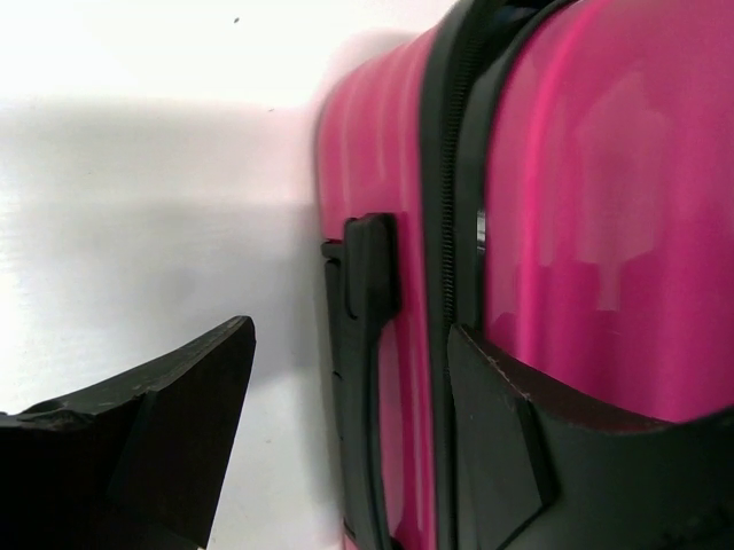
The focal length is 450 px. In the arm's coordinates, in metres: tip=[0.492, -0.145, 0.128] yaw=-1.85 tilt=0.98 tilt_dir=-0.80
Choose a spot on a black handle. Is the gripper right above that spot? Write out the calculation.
Black handle: at (362, 289)
Going straight down, the gripper lands at: (233, 297)
Error right in the picture ≈ 0.031 m
Error up in the picture ≈ 0.009 m
Picture right, in the arm's axes = (cos(yaw), sin(yaw)) = (cos(-1.85), sin(-1.85)) = (-0.276, -0.961)
Picture up, in the arm's axes = (-sin(yaw), cos(yaw)) = (0.961, -0.276)
Move = error right × picture right + error up × picture up = 0.031 × (-0.276, -0.961) + 0.009 × (0.961, -0.276) = (0.000, -0.032) m
New position = tip + move = (0.492, -0.145) + (0.000, -0.032) = (0.492, -0.177) m
Length of the move = √(0.000² + (-0.032)²) = 0.032 m
Lined up (within 0.02 m)? 0.032 ≥ 0.02, so no
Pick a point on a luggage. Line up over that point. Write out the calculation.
Luggage: at (525, 186)
Going straight down, the gripper lands at: (233, 297)
Error right in the picture ≈ 0.039 m
Error up in the picture ≈ 0.046 m
Picture right, in the arm's axes = (cos(yaw), sin(yaw)) = (cos(-1.85), sin(-1.85)) = (-0.276, -0.961)
Picture up, in the arm's axes = (-sin(yaw), cos(yaw)) = (0.961, -0.276)
Move = error right × picture right + error up × picture up = 0.039 × (-0.276, -0.961) + 0.046 × (0.961, -0.276) = (0.033, -0.050) m
New position = tip + move = (0.492, -0.145) + (0.033, -0.050) = (0.525, -0.195) m
Length of the move = √(0.033² + (-0.050)²) = 0.060 m
Already lined up (within 0.02 m)? 0.060 ≥ 0.02, so no
